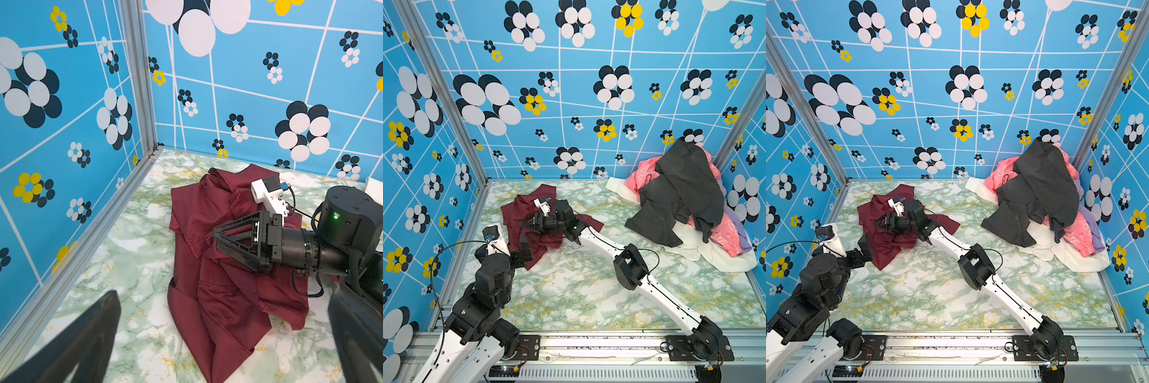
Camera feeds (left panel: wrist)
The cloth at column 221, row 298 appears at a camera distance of three hundred forty-three millimetres.
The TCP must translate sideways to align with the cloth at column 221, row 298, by five millimetres to the right.
